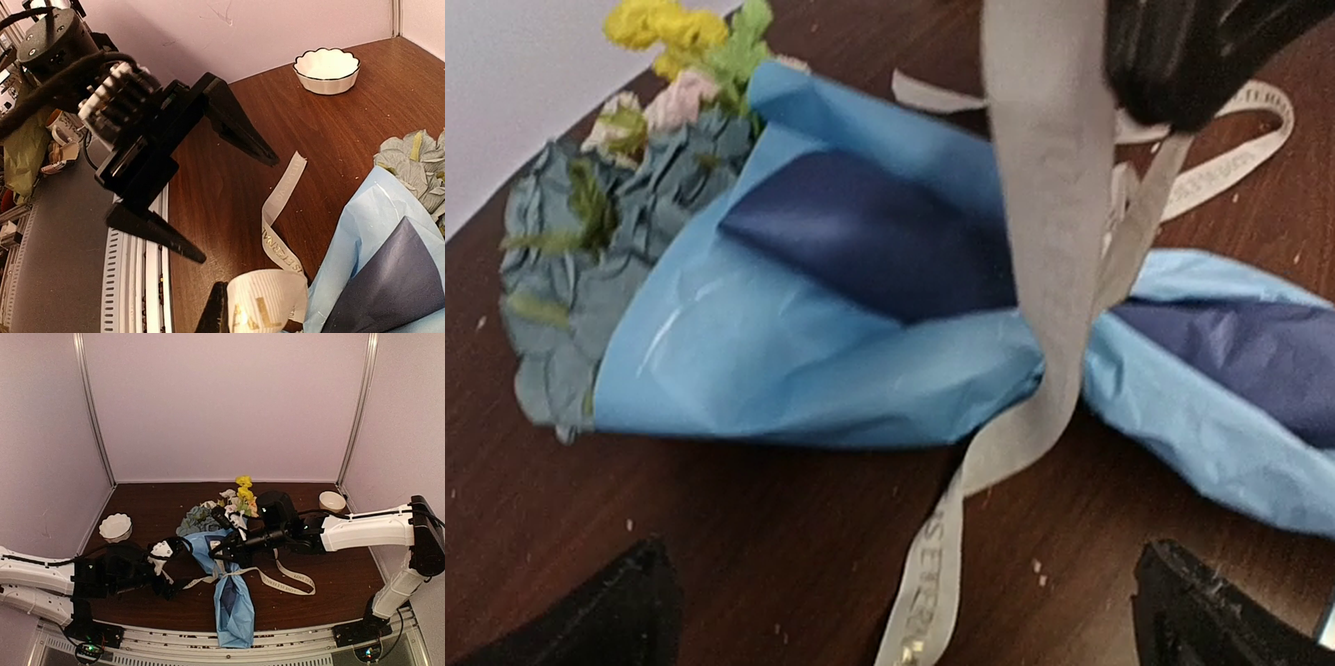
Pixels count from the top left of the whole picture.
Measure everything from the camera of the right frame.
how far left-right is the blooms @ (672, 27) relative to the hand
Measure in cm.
17.5 centimeters to the left
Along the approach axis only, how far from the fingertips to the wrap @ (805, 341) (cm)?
11.0 centimeters
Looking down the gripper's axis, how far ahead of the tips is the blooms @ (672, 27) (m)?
0.345 meters
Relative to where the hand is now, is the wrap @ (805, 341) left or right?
left
